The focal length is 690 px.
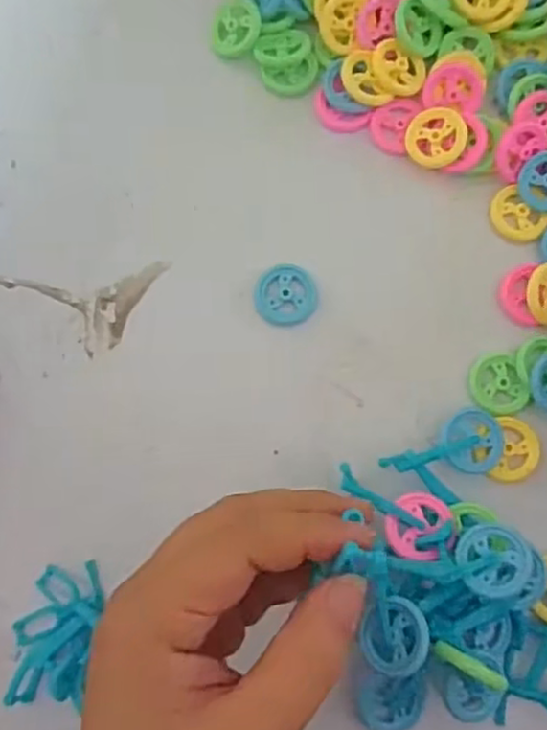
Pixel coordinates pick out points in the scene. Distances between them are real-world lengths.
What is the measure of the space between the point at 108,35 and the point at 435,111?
17.9cm

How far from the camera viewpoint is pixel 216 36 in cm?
35.8

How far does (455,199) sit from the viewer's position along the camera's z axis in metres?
0.344

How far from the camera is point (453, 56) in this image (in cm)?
34.4

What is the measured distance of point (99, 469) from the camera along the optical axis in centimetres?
32.9

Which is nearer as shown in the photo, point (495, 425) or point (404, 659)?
point (404, 659)

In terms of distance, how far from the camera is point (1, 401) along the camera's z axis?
1.100 feet

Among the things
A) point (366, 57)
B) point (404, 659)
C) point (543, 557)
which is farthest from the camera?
point (366, 57)

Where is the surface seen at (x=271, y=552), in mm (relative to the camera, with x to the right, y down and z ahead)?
(0, 60, 221)

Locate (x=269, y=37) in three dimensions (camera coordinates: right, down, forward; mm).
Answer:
(-2, -169, 351)

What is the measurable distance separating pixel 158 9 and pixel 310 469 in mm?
258

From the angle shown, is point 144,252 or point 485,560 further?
point 144,252

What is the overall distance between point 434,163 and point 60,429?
22.3cm

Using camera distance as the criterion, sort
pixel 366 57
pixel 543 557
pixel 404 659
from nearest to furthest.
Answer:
pixel 404 659
pixel 543 557
pixel 366 57

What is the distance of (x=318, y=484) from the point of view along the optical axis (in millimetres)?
322

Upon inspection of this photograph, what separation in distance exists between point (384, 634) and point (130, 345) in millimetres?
175

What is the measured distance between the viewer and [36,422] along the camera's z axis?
333 mm

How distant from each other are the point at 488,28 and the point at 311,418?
21.8 centimetres

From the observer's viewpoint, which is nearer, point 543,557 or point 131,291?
point 543,557

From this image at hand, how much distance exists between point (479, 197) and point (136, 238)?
0.175 meters

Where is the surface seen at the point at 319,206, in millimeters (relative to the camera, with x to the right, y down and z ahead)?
(24, -83, 357)

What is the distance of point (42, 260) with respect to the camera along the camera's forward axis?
0.346 metres

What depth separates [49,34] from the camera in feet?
1.202
